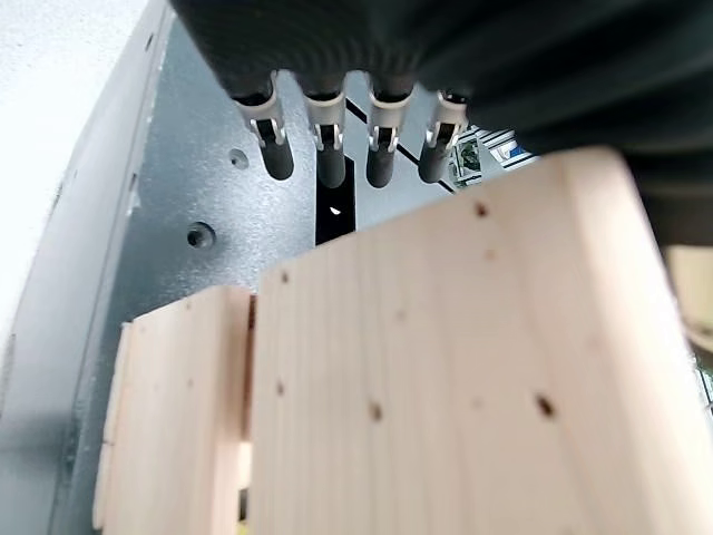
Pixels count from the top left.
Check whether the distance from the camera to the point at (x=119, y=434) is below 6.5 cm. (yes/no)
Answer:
no
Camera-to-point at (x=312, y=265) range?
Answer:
around 6 cm
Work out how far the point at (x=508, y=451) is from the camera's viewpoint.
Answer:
around 4 cm
